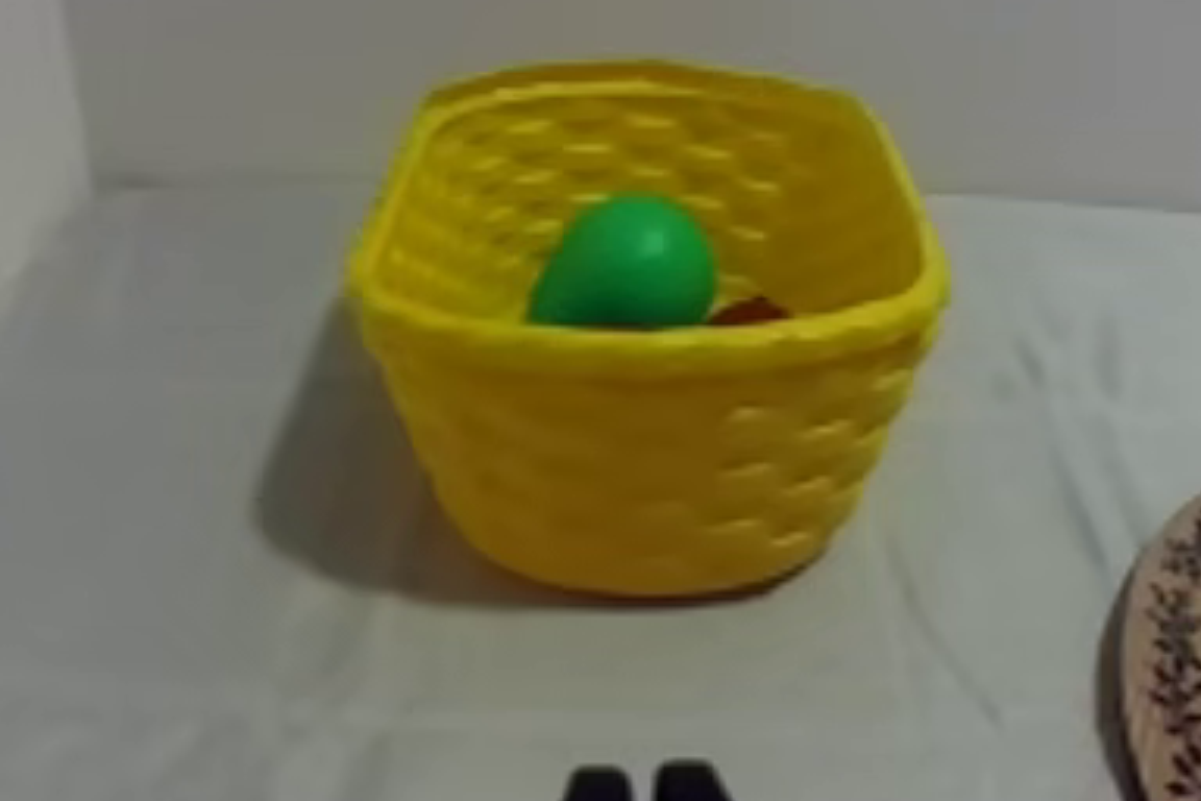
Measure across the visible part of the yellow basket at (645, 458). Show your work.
Physical size ~ 16.4 cm
Opposite edges: (364, 328), (933, 328)
Size in the image = 933 - 364 = 569 px
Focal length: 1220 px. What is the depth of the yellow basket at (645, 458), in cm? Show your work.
Distance = focal length * physical size / size in the image = 1220 * 16.4 / 569 = 35.2 cm
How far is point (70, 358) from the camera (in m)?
0.536
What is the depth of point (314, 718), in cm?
35.9
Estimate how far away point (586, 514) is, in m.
0.362
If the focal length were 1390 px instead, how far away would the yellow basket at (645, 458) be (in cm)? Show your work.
Distance = focal length * physical size / size in the image = 1390 * 16.4 / 569 = 40.1 cm
